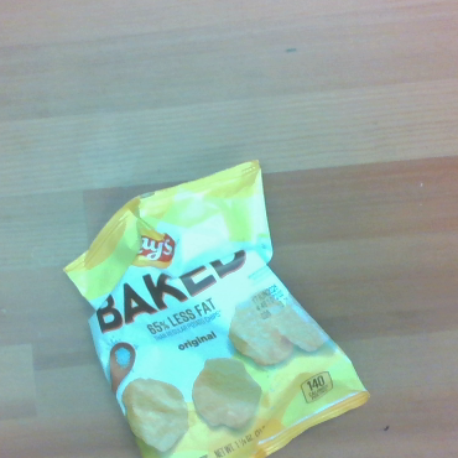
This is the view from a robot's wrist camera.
Find the true width of the yellow chip bag at (222, 370). Measure in mm.
117 mm
Give me a length estimate for the yellow chip bag at (222, 370). Measure in mm.
164 mm
